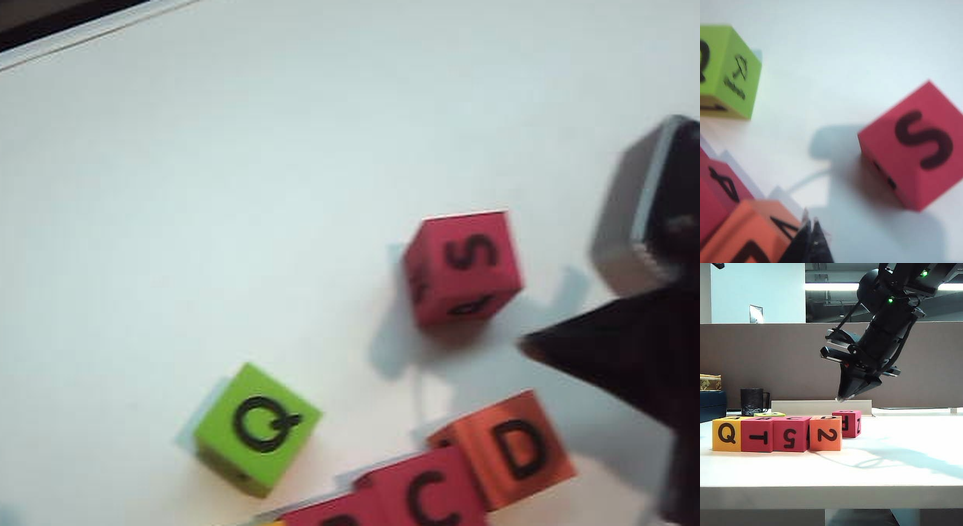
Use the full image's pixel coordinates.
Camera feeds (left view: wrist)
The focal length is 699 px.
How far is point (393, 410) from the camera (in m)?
0.429
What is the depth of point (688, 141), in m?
0.255
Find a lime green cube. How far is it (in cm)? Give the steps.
Pixel: (257, 427)
Edge pixels: (213, 399), (294, 456)
Span in pixels = √((294 - 213)² + (456 - 399)²) = 99 px
True span ≈ 5.3 cm
Depth = focal length × true span / span in pixels = 699 × 5.3 / 99 = 37.4 cm
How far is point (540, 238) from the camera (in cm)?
46.9
